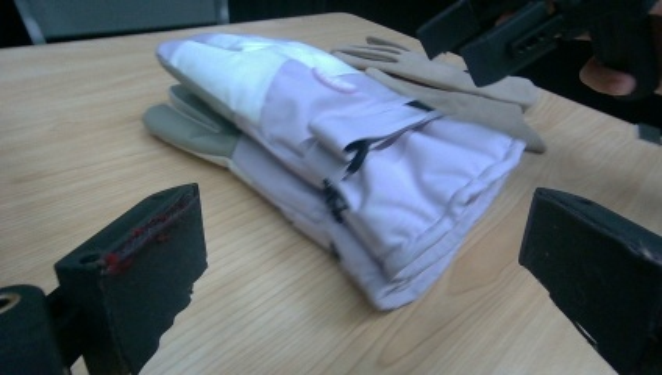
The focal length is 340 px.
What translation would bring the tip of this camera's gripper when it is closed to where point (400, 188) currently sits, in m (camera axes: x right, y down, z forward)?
(0.024, -0.006, 0.052)

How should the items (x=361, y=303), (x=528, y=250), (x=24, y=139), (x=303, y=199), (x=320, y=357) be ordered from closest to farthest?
(x=528, y=250), (x=320, y=357), (x=361, y=303), (x=303, y=199), (x=24, y=139)

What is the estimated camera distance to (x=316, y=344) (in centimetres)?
15.5

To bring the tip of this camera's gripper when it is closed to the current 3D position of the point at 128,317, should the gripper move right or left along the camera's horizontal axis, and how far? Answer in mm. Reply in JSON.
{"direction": "left", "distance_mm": 47}

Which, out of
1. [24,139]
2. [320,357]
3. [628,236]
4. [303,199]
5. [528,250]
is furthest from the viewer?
[24,139]

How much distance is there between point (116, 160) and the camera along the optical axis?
0.238 m

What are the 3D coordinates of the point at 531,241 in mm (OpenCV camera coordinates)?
(53, 14, 88)

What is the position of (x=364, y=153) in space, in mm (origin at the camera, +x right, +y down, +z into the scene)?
(18, -17, 170)

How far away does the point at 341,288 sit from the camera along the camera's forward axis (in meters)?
0.180

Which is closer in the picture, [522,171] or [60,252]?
[60,252]

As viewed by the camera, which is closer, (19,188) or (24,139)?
(19,188)

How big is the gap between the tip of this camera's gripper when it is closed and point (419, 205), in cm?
5.7

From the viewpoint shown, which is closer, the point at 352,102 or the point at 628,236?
the point at 628,236

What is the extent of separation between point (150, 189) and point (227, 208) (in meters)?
0.053

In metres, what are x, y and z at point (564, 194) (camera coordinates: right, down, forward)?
(0.058, 0.002, 0.083)

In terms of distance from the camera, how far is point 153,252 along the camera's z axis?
2.66 inches

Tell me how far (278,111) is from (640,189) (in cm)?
30.7

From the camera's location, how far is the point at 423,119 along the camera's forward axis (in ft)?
0.621

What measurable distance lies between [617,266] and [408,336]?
0.114 metres

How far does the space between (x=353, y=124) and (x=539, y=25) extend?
3.84 inches

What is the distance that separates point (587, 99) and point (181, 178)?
1.653ft

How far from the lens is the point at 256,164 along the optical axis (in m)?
0.217

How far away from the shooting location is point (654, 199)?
0.274 meters

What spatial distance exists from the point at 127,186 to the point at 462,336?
8.59 inches

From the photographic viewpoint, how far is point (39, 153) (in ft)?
0.768

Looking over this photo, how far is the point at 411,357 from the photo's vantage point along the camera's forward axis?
0.156m

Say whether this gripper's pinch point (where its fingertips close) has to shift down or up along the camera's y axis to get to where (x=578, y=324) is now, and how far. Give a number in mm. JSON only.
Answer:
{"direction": "down", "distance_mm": 24}
